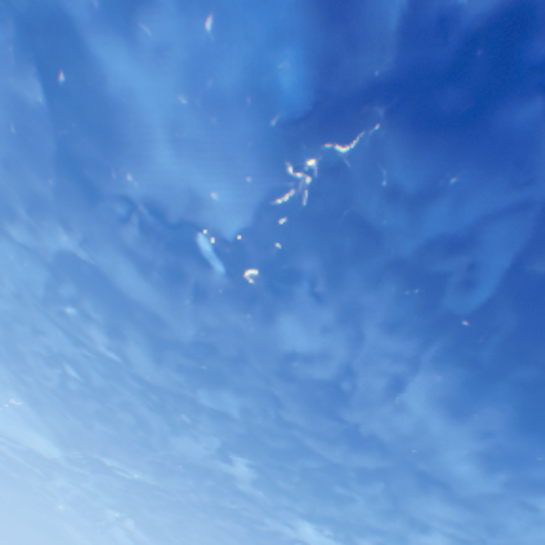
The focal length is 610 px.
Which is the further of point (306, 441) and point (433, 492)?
point (306, 441)

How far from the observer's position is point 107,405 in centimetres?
2135

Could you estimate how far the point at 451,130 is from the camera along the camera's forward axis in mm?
8067

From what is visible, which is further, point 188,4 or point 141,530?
point 141,530

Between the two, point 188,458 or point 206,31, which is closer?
point 206,31

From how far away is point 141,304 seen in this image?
15.2 meters

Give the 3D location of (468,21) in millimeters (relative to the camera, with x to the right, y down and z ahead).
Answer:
(2191, -2661, 7157)

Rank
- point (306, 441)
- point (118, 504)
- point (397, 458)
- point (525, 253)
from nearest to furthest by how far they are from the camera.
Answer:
point (525, 253) → point (397, 458) → point (306, 441) → point (118, 504)

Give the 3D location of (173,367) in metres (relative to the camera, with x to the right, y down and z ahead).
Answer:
(-2.62, 2.68, 16.75)

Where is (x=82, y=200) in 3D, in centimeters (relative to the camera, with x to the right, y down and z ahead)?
(-369, -127, 1327)

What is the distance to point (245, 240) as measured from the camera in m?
11.6

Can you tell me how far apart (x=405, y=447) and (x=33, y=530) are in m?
51.3

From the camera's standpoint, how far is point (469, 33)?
722 centimetres

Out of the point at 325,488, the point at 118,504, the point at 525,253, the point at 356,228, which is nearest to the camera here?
the point at 525,253

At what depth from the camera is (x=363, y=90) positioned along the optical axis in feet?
27.5

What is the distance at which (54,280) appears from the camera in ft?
53.8

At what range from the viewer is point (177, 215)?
1209 cm

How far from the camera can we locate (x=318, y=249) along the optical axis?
10.8 metres

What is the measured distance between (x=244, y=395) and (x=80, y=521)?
30520 millimetres

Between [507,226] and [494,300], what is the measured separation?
149cm

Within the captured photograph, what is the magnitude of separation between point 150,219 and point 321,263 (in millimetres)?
3651

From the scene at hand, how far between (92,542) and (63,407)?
26.9 metres

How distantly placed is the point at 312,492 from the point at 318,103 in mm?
13429
